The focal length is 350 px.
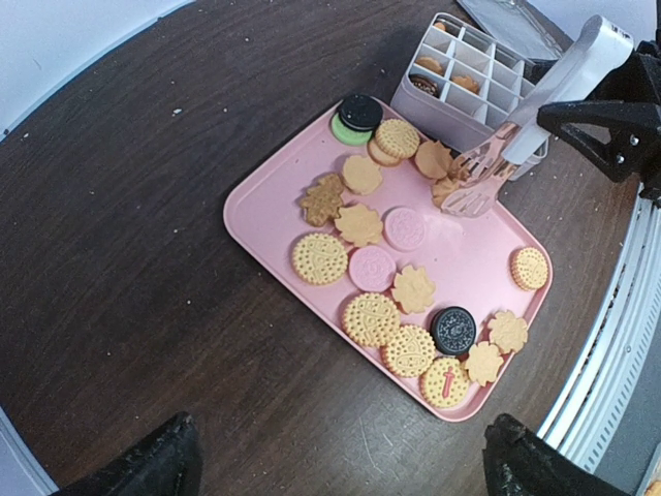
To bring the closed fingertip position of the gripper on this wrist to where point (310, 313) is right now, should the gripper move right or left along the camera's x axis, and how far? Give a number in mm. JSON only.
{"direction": "left", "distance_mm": 27}

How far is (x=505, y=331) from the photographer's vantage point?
1.018 ft

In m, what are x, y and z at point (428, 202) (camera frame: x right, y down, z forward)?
(0.091, -0.058, 0.347)

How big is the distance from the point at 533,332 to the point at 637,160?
0.743 feet

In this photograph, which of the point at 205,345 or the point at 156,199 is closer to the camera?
the point at 205,345

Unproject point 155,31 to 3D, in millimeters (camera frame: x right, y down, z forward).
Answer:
(-252, -310, 360)

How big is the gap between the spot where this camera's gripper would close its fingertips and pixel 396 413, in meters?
0.220

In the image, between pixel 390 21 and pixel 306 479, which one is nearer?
pixel 306 479

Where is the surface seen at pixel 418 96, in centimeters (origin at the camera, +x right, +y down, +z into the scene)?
(8.1, -16.7, 32.7)

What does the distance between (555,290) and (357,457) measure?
0.930ft

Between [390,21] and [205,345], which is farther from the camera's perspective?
[390,21]

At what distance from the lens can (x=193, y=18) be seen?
1.230 feet

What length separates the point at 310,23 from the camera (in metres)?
0.400

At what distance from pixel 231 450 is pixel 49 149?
1.256ft

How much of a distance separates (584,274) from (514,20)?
494 mm

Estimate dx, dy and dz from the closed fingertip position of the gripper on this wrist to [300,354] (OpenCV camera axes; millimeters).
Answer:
(-35, 29, 197)

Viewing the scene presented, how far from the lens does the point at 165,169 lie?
312mm

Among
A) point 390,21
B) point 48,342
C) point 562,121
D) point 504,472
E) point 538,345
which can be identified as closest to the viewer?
point 504,472

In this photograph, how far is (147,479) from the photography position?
0.063 meters

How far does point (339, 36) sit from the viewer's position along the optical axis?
39.9 centimetres

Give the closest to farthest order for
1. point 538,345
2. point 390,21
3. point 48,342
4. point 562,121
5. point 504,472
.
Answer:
point 504,472 → point 562,121 → point 48,342 → point 538,345 → point 390,21

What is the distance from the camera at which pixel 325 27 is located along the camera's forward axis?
40.1 cm

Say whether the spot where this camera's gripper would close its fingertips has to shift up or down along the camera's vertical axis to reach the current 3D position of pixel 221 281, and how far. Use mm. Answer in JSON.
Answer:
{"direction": "up", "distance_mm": 33}

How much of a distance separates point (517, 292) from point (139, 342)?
0.376 meters

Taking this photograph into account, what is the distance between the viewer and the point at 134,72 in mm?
337

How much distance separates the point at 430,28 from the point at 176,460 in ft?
1.567

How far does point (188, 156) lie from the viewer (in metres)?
0.320
